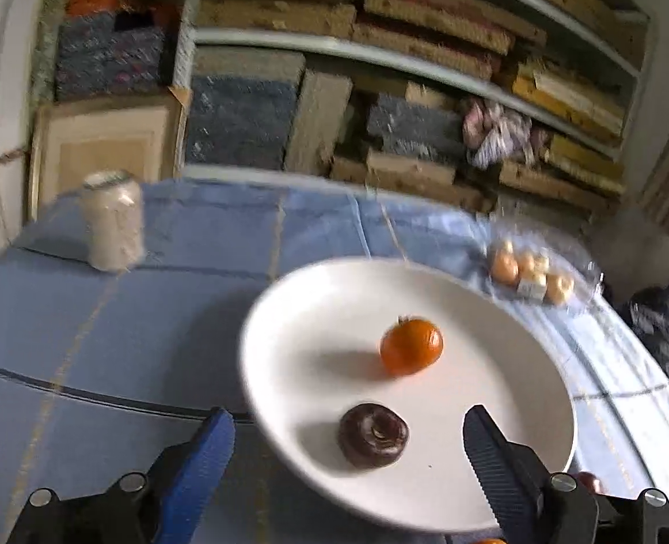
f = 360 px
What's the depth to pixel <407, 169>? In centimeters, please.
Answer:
About 128.5cm from the camera.
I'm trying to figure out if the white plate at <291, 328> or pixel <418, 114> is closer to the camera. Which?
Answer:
Looks like the white plate at <291, 328>.
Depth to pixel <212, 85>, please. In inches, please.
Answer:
42.9in.
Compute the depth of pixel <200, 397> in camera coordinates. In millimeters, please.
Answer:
216mm.
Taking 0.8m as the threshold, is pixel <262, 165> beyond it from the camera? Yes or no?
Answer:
Yes.
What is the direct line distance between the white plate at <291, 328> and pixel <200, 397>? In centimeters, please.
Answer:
Best guess: 8.7cm.
